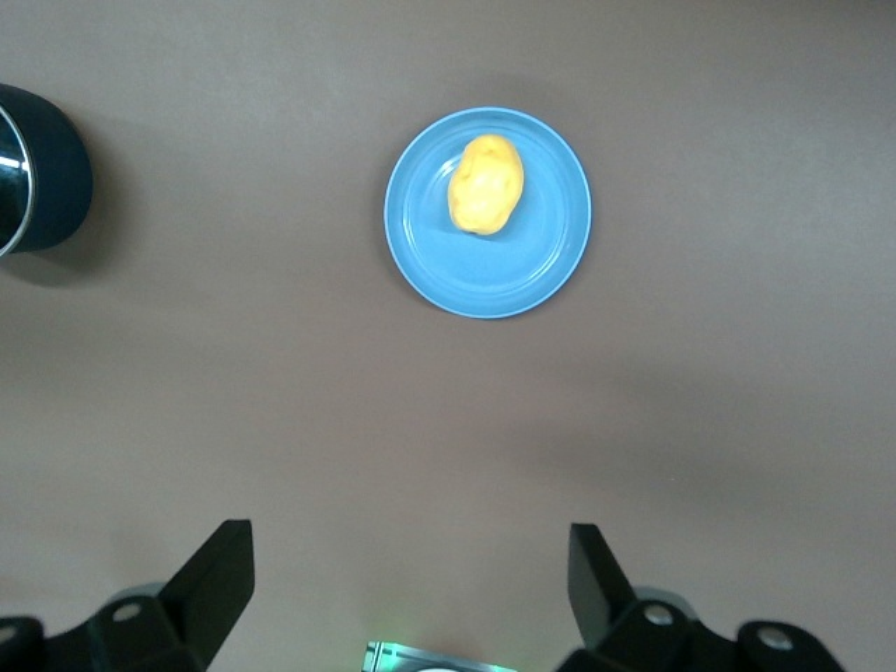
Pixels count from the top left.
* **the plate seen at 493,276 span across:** 20 centimetres
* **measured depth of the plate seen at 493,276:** 55 centimetres
